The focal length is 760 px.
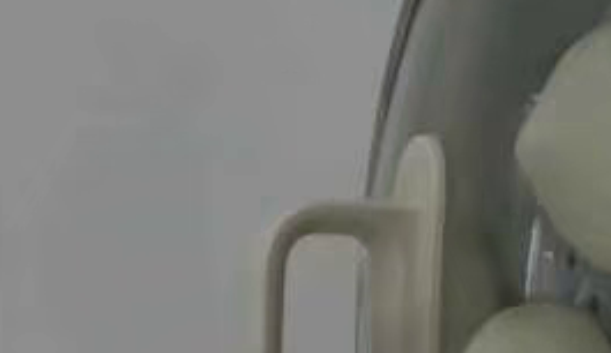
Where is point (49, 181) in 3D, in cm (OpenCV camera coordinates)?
(-17.4, 0.3, 50.2)

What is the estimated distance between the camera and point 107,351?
1.601 feet

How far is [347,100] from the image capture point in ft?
1.769

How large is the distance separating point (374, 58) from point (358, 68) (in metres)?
0.013

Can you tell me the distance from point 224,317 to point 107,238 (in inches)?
3.77

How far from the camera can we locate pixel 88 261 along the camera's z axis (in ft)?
1.631

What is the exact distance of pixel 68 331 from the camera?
1.593ft

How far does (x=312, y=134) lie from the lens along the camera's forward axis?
1.752ft

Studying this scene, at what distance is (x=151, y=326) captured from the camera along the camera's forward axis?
0.497 meters

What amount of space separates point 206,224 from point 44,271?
0.113 m

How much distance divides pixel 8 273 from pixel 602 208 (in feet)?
1.263

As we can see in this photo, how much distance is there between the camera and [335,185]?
53.5 centimetres

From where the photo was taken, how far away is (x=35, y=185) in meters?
0.500

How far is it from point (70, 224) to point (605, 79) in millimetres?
366

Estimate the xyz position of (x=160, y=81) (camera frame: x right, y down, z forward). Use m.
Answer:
(-0.102, -0.065, 0.525)

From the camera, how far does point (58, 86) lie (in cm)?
51.2

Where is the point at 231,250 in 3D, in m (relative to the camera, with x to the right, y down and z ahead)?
(-0.052, 0.051, 0.517)
